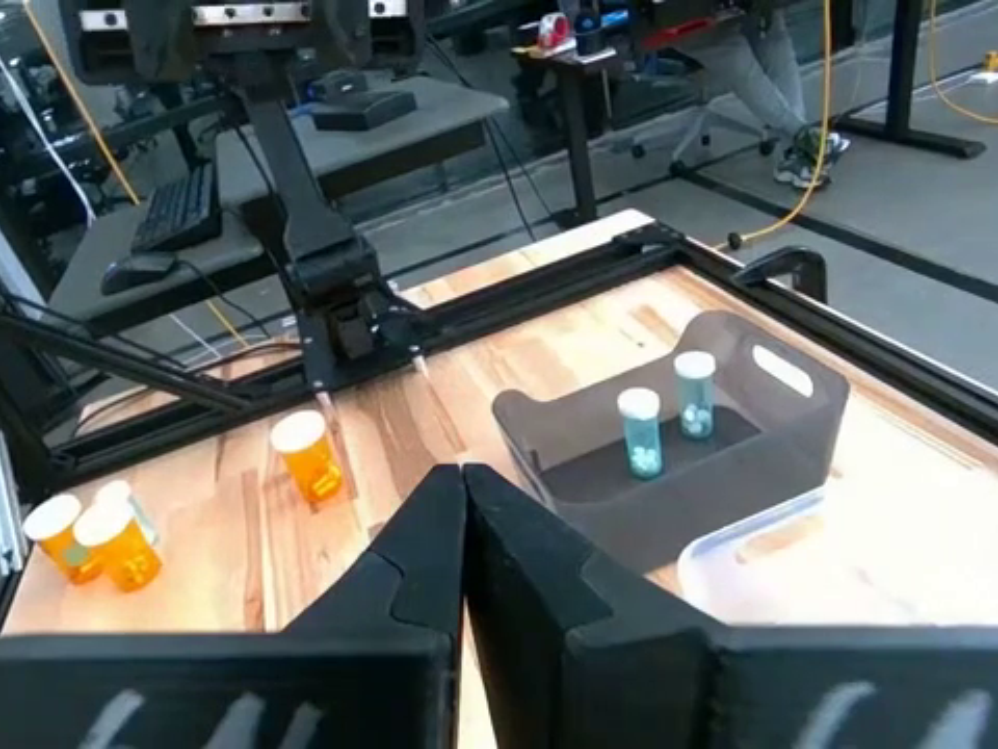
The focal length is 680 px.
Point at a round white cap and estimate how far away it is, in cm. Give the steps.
Pixel: (55, 512)
Endpoints: (23, 531), (79, 503)
Apparent size = sqrt((79 - 23)**2 + (531 - 503)**2) = 63 px
Actual size ~ 4.8 cm
Distance = focal length * actual size / apparent size = 680 * 4.8 / 63 = 51.8 cm
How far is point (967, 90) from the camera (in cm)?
286.3
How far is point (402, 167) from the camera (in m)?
1.016
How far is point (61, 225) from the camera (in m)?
3.416
